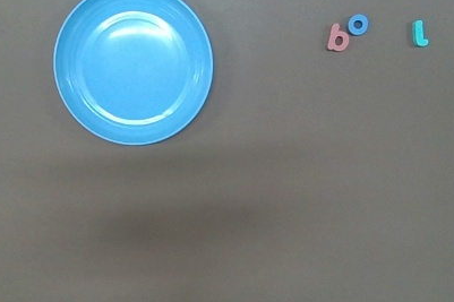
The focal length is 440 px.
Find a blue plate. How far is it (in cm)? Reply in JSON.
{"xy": [133, 65], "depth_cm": 56.1}
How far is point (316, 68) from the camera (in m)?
0.564
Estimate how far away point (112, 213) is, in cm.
61.2
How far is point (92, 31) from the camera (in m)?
0.550
